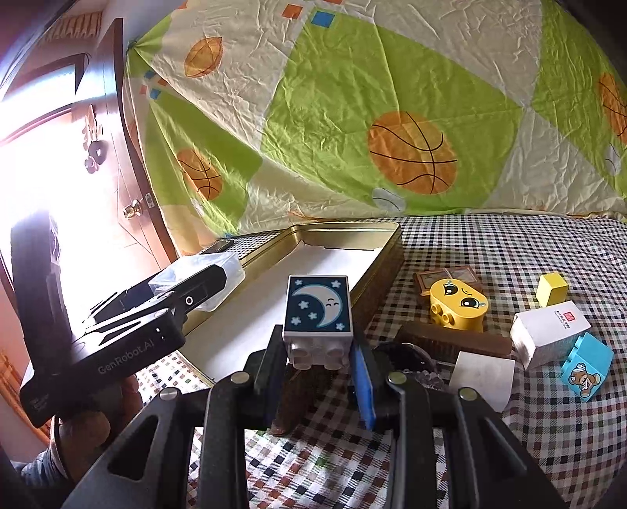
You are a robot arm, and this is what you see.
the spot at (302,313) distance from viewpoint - 0.11 m
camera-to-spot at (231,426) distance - 0.05 m
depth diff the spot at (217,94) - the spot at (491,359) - 0.28 m
